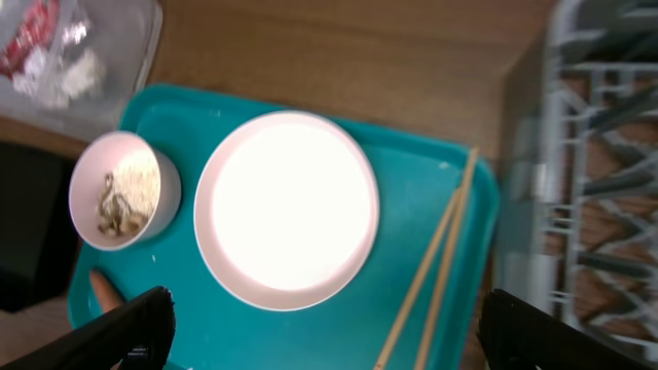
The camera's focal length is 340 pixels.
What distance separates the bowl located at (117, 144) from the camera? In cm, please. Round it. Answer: 36 cm.
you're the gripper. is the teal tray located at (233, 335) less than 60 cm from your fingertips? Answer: Yes.
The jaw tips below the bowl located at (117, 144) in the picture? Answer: Yes.
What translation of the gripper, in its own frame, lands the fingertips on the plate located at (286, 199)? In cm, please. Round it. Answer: 4 cm left, 8 cm down and 23 cm forward.
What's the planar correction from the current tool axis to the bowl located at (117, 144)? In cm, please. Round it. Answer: 23 cm left and 4 cm down.
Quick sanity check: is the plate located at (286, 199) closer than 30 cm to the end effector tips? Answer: Yes.
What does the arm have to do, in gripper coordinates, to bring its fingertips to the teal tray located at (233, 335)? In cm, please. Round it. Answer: 9 cm left, 21 cm down and 17 cm forward.
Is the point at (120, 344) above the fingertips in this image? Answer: No.
